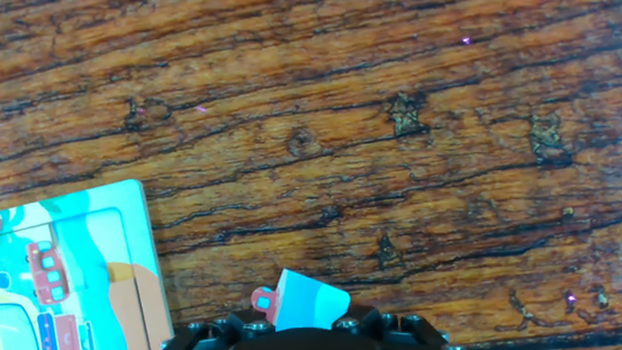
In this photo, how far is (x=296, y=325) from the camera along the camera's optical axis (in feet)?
0.902

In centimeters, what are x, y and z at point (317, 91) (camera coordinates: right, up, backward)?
(0.4, 4.7, -28.7)

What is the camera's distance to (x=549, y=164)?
279 millimetres

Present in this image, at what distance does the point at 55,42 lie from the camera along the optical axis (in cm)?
29.5

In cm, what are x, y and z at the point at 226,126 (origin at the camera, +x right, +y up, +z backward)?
(-4.8, 2.7, -28.7)

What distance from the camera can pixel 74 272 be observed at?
0.921ft

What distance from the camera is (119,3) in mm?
294

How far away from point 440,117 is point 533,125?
0.166 ft

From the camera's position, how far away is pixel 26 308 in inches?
11.04

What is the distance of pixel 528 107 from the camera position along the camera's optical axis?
0.282 meters

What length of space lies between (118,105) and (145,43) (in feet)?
0.126

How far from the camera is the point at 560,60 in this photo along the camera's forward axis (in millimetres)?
282

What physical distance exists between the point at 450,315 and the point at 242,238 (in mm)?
122

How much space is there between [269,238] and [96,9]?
16.5cm

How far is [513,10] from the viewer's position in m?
0.285

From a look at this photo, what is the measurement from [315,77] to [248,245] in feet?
0.335

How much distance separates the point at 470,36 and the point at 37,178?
25.7 cm

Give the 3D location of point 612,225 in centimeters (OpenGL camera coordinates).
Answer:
(16.3, -2.7, -27.6)
